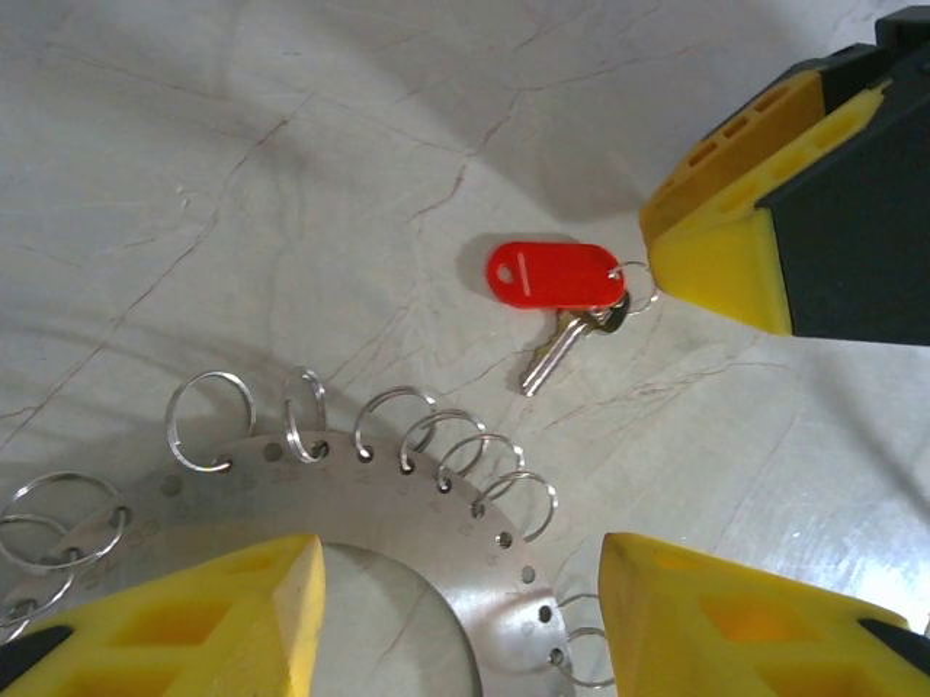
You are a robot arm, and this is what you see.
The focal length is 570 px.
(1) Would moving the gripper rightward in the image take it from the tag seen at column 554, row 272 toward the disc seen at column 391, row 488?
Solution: no
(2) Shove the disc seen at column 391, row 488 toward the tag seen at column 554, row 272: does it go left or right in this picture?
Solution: right
